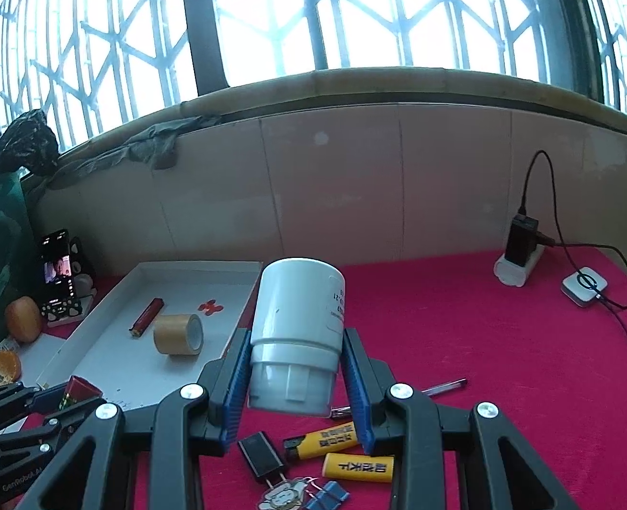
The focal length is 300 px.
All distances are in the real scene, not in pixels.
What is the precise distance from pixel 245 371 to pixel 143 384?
0.290 m

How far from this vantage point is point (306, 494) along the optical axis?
6.73 inches

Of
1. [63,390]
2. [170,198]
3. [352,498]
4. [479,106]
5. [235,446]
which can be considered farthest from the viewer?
[170,198]

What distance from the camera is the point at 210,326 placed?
381mm

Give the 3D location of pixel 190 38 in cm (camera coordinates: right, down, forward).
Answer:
(-22.8, -41.8, 41.7)

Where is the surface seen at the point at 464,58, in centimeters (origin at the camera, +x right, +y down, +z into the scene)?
(34.5, -43.9, 48.9)

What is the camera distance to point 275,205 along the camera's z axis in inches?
17.45

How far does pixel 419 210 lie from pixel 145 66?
0.681 m

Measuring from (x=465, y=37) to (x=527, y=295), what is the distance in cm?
56.0

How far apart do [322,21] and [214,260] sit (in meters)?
0.496

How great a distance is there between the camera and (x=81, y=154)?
0.412 m

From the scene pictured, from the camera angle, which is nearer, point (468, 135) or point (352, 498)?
point (352, 498)

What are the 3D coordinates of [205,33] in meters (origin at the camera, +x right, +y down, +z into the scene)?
(-0.193, -0.414, 0.407)

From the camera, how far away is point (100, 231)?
0.475 metres

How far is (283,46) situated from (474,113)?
399 mm

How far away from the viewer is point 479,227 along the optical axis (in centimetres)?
44.2

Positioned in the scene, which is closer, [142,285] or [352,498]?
[352,498]

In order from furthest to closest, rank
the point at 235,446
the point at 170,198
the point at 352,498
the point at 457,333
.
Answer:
1. the point at 170,198
2. the point at 457,333
3. the point at 235,446
4. the point at 352,498

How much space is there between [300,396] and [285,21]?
2.156 feet

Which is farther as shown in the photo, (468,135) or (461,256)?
(461,256)

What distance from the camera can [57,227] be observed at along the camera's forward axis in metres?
0.473

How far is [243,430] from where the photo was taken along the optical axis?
0.245 meters

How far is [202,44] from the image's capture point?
1.380 ft
